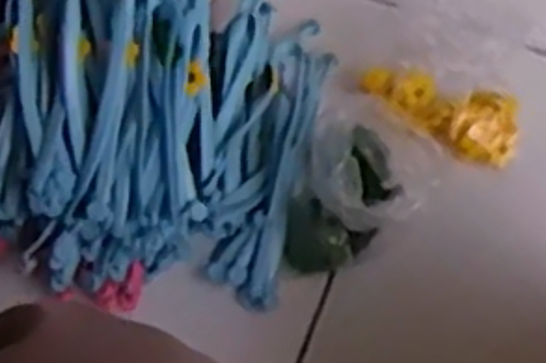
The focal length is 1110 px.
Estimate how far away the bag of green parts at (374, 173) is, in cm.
77.2
